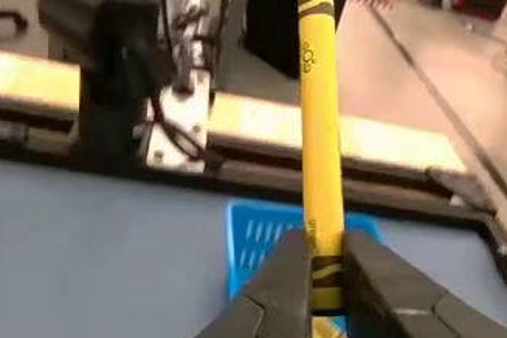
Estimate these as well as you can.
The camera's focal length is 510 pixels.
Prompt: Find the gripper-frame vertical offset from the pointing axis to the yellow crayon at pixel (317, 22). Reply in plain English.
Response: In the gripper frame, the vertical correction needed to align with the yellow crayon at pixel (317, 22) is 1.9 in up.

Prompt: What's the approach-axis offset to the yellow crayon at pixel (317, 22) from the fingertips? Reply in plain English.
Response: Depth-wise, along the approach, the yellow crayon at pixel (317, 22) lies in front of the fingers by 1.0 in.

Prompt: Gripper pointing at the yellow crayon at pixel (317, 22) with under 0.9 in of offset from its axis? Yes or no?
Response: No.

